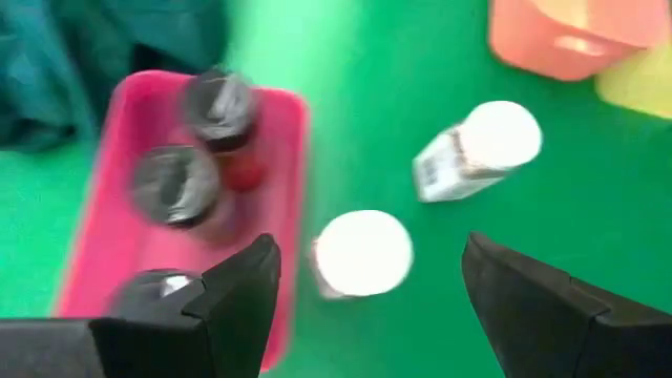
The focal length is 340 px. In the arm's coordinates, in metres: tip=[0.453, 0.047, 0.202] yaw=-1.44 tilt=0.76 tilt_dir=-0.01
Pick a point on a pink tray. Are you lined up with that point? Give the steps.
Pink tray: at (122, 246)
Going straight down, the gripper lands at: (340, 284)
Error right in the image ≈ -0.145 m
Error up in the image ≈ 0.032 m
Image right, in the arm's axes = (cos(yaw), sin(yaw)) = (cos(-1.44), sin(-1.44)) = (0.130, -0.991)
Image up, in the arm's axes = (-sin(yaw), cos(yaw)) = (0.991, 0.130)
Move = error right × image right + error up × image up = -0.145 × (0.130, -0.991) + 0.032 × (0.991, 0.130) = (0.013, 0.148) m
New position = tip + move = (0.453, 0.047) + (0.013, 0.148) = (0.466, 0.195) m
Distance to move = √(0.013² + 0.148²) = 0.149 m
Lined up (within 0.02 m)? 0.149 ≥ 0.02, so no
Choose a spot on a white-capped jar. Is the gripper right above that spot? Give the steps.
White-capped jar: at (490, 143)
Going straight down, the gripper lands at: (340, 284)
Error right in the image ≈ 0.096 m
Error up in the image ≈ 0.088 m
Image right, in the arm's axes = (cos(yaw), sin(yaw)) = (cos(-1.44), sin(-1.44)) = (0.130, -0.991)
Image up, in the arm's axes = (-sin(yaw), cos(yaw)) = (0.991, 0.130)
Move = error right × image right + error up × image up = 0.096 × (0.130, -0.991) + 0.088 × (0.991, 0.130) = (0.100, -0.084) m
New position = tip + move = (0.453, 0.047) + (0.100, -0.084) = (0.553, -0.037) m
Distance to move = √(0.100² + (-0.084)²) = 0.131 m
Lined up (within 0.02 m)? 0.131 ≥ 0.02, so no
